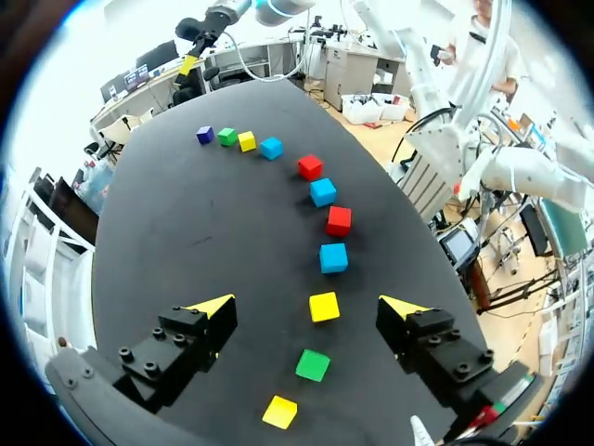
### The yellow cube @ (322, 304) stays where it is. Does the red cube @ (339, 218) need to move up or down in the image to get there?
Down.

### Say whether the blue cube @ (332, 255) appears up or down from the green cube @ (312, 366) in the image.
Up.

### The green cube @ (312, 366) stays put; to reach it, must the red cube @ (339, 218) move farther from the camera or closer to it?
Closer.

